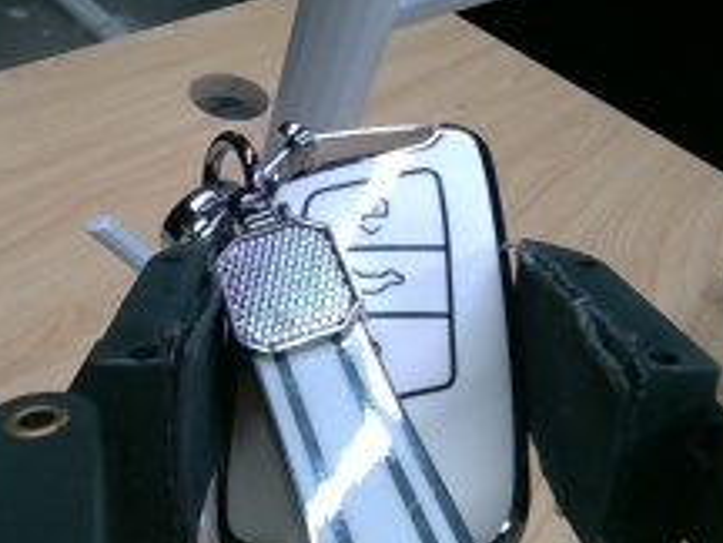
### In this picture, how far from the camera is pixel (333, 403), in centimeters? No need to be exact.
8 centimeters.

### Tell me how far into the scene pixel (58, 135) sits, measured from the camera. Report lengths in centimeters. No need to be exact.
37 centimeters.

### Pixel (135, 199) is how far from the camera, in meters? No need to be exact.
0.36 meters.

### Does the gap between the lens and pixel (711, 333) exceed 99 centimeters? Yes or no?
No.

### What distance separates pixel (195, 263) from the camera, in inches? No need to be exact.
4 inches.

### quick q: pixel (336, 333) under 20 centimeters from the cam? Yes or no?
Yes.

